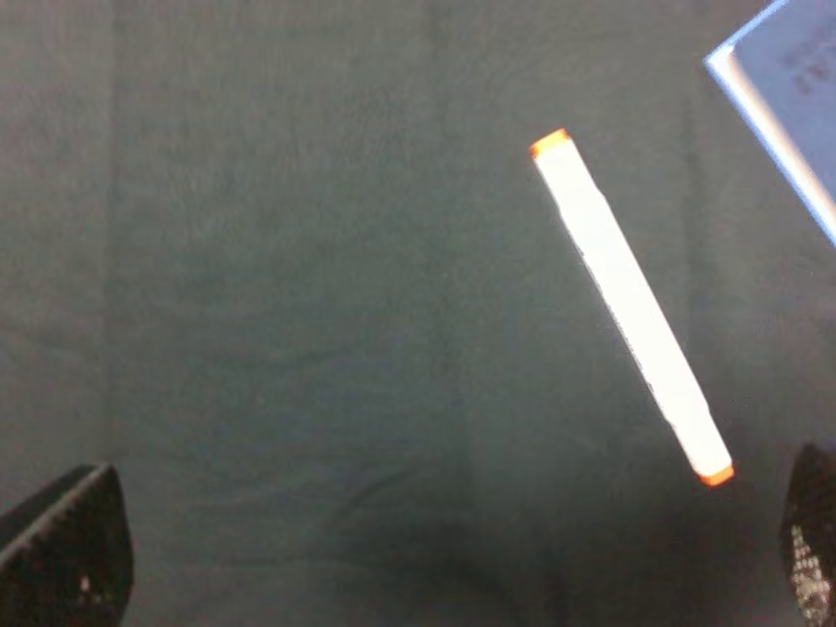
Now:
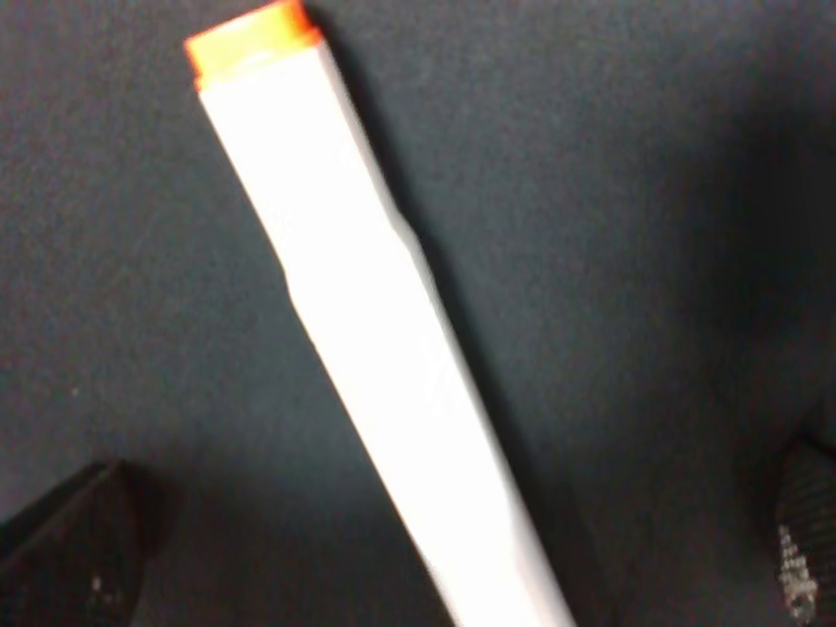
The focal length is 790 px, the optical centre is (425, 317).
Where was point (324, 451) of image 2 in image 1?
[582, 332]
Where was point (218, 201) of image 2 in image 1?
[544, 239]
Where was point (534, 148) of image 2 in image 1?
[642, 212]
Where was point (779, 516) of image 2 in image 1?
on the gripper
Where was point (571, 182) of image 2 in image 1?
[655, 223]
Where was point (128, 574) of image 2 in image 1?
on the gripper
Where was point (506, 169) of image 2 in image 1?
[634, 220]
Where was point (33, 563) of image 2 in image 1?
on the gripper
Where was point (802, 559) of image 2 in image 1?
on the gripper
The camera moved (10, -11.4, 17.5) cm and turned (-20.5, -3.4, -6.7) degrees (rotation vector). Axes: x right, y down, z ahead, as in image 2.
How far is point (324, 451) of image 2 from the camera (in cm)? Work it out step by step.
In image 1: (582, 332)
Lens distortion: small
Without the rotation = (582, 332) rotated by (20.5, 3.4, 6.7) degrees = (656, 61)
Parallax in y = 61 - 451 = -390 px
Pixels from centre = 61 - 317 = -256 px
Depth = (focal length * move down - pixels from centre * move ahead) / parallax = (790 * (-11.4) - (-256) * 17.5) / (-390) = (-9006 - (-4480)) / (-390) = -4526 / (-390) = 11.6 cm
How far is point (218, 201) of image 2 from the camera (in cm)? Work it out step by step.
In image 1: (544, 239)
Lens distortion: small
Without the rotation = (544, 239) rotated by (20.5, 3.4, 6.7) degrees = (635, -53)
Parallax in x = 635 - 218 = 417 px
Pixels from centre = 635 - 425 = 210 px
Depth = (focal length * move right - pixels from centre * move ahead) / parallax = (790 * 10 - 210 * 17.5) / 417 = (7900 - 3675) / 417 = 4225 / 417 = 10.1 cm
